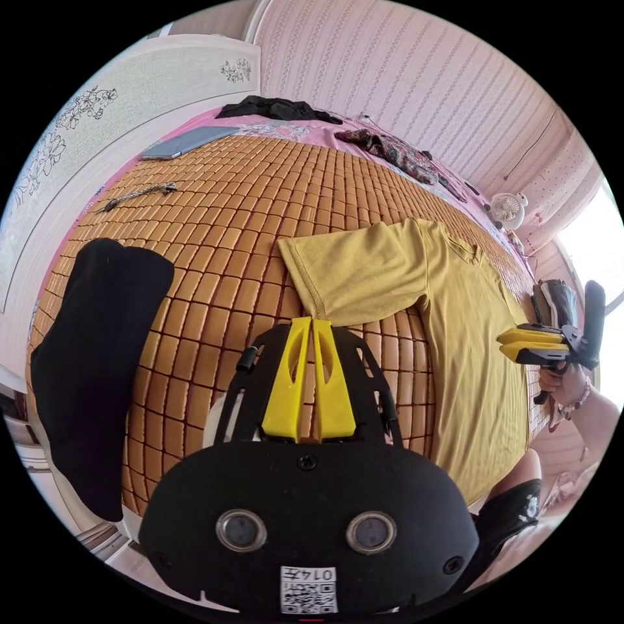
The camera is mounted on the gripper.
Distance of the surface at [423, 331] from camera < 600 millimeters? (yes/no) yes
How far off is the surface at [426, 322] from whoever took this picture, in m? about 0.240 meters
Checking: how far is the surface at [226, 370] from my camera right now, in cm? about 16.4 centimeters
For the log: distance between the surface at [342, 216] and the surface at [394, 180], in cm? about 33.5 centimeters
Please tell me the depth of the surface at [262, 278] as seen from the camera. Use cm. about 21.0 centimeters
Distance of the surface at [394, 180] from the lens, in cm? about 42.5 centimeters
